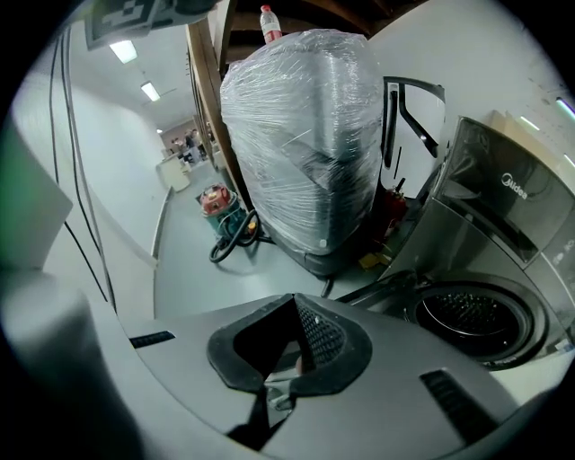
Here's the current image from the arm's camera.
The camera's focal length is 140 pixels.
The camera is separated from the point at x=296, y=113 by 30 centimeters.
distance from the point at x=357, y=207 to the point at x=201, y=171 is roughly 384 centimeters
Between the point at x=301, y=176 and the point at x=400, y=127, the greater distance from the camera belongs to the point at x=400, y=127.
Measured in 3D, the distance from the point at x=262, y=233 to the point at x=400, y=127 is 123 centimeters.
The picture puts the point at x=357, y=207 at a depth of 53 centimeters.
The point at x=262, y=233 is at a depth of 109 centimeters.
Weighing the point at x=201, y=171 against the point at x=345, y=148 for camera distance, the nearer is the point at x=345, y=148.
